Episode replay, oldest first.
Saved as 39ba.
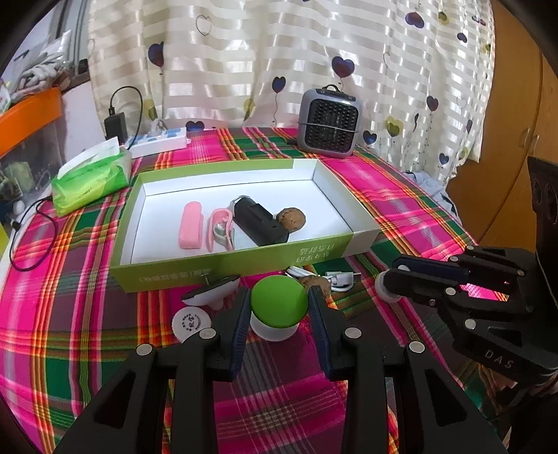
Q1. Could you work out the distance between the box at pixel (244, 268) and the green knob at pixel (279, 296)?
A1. 2.3 inches

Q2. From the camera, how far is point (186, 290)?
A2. 6.2 inches

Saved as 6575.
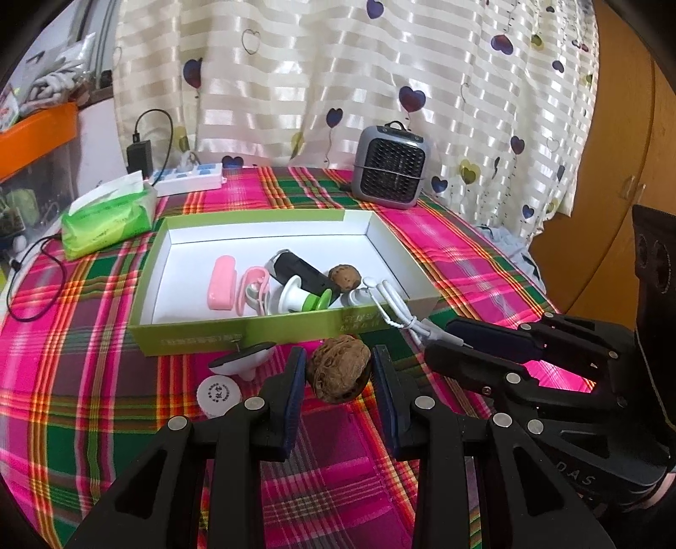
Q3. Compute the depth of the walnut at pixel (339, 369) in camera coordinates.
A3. 4.0 inches

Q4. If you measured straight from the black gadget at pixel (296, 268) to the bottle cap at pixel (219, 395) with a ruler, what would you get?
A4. 4.9 inches

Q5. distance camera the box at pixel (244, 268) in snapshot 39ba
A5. 6.6 inches

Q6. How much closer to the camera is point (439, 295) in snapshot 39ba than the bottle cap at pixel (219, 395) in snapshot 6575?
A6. 1.1 inches

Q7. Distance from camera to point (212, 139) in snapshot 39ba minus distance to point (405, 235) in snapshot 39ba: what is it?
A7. 6.5 inches

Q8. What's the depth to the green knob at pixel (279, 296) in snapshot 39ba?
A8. 4.6 inches

